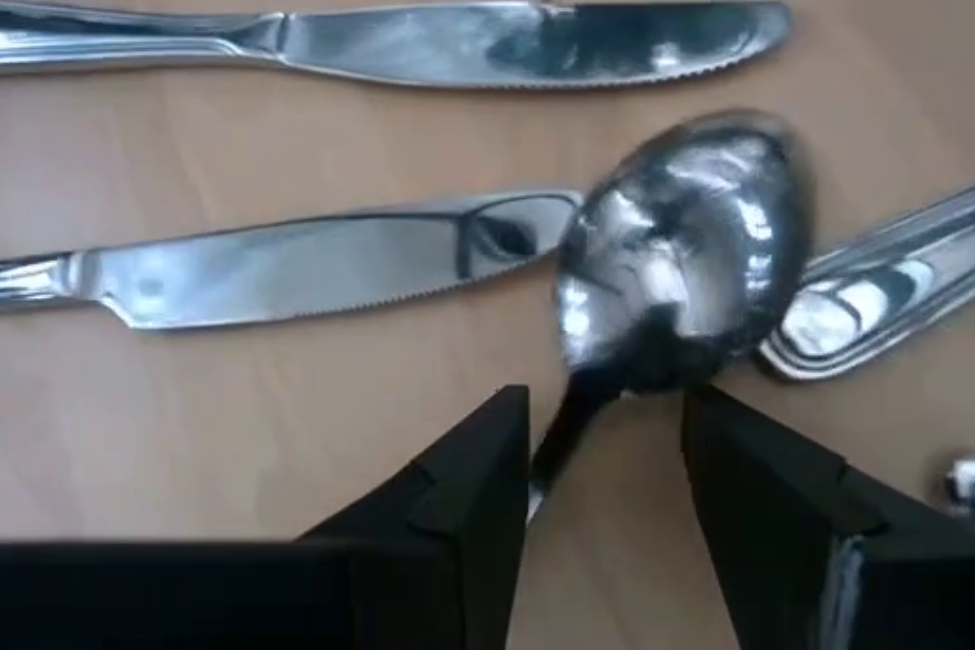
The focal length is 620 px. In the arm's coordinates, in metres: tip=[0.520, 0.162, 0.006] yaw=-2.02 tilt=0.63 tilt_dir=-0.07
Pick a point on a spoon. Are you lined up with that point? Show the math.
Spoon: at (683, 268)
Where the gripper would land, going straight down: (617, 408)
Gap right in the image ≈ 0.013 m
Gap up in the image ≈ 0.022 m
Image right, in the arm's axes = (cos(yaw), sin(yaw)) = (cos(-2.02), sin(-2.02)) = (-0.434, -0.901)
Image up, in the arm's axes = (-sin(yaw), cos(yaw)) = (0.901, -0.434)
Move = gap right × image right + gap up × image up = 0.013 × (-0.434, -0.901) + 0.022 × (0.901, -0.434) = (0.014, -0.021) m
Target = tip + move = (0.520, 0.162) + (0.014, -0.021) = (0.534, 0.141) m
Length of the move = √(0.014² + (-0.021)²) = 0.025 m
Lined up (within 0.02 m)? 0.025 ≥ 0.02, so no
